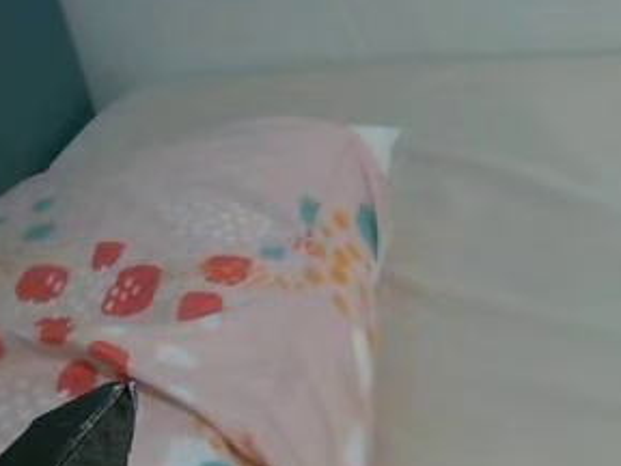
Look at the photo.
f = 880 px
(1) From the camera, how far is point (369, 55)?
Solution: 93.7 cm
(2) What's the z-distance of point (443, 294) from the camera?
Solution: 62.4 cm
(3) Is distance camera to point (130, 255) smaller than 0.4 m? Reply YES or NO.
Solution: NO
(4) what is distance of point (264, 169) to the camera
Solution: 60.4 cm
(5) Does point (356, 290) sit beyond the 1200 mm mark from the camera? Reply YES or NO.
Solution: NO
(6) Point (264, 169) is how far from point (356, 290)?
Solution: 13.1 cm
